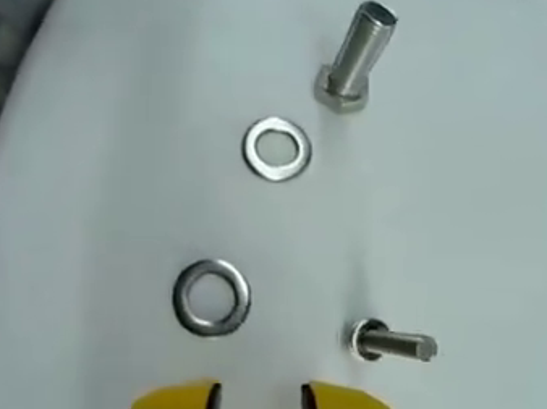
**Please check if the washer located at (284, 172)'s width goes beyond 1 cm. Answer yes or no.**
Yes

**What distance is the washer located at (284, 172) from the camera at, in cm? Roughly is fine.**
17 cm

